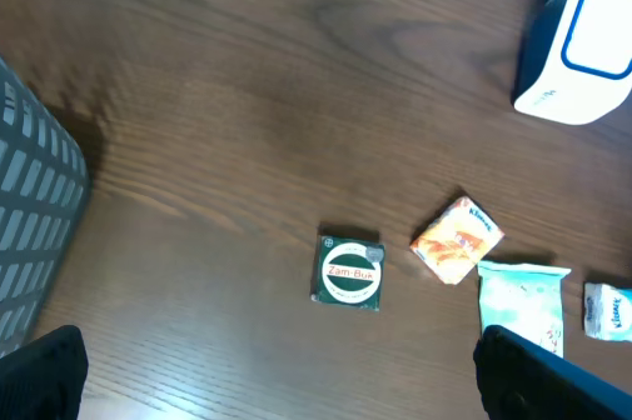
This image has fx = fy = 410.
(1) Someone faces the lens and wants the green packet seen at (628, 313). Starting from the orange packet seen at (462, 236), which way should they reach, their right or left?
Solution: Left
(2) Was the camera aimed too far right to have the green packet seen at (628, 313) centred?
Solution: No
